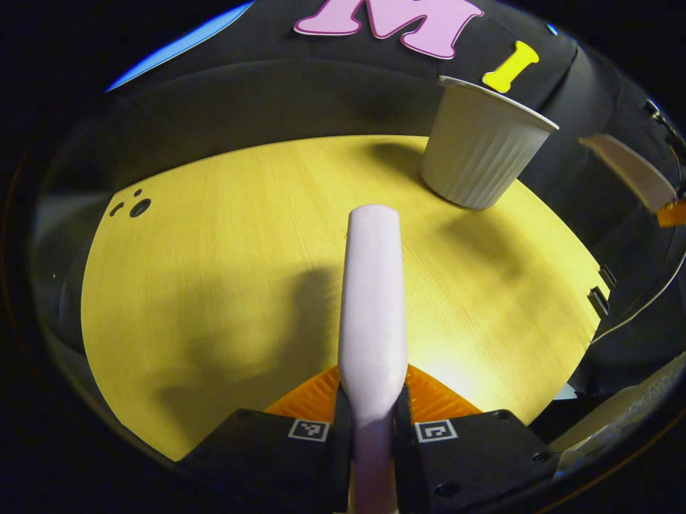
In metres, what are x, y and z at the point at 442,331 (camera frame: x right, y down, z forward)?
(0.100, 0.087, 0.205)

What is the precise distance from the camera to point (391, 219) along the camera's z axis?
0.145 metres

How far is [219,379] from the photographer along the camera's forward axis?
16.4cm

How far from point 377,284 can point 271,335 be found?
13.5 centimetres

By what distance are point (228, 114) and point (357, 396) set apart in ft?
1.609

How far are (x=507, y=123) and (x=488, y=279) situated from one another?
23.4 cm

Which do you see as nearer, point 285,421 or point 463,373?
point 285,421

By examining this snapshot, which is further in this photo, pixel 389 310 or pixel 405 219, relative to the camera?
pixel 405 219

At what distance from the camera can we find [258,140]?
39.3 centimetres

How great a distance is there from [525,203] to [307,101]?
516 millimetres

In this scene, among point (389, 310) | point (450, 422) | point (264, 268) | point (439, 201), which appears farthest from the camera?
point (439, 201)

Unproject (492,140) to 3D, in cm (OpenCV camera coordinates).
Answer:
(18.6, -17.5, 21.1)

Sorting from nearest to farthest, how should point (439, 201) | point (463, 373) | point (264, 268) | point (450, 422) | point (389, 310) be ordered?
point (450, 422)
point (389, 310)
point (463, 373)
point (264, 268)
point (439, 201)

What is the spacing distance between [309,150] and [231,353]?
0.412 meters

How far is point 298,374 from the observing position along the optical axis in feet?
0.576

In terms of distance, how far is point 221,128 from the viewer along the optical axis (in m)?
0.330

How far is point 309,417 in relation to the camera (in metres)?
0.075

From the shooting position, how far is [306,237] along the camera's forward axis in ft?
0.887

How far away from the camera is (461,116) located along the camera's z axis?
8.52 inches

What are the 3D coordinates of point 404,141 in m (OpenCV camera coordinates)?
(0.136, -0.314, 0.466)

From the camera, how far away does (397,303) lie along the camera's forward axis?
113 mm

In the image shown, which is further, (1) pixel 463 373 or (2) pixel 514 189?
(2) pixel 514 189

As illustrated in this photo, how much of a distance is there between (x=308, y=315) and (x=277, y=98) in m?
0.425
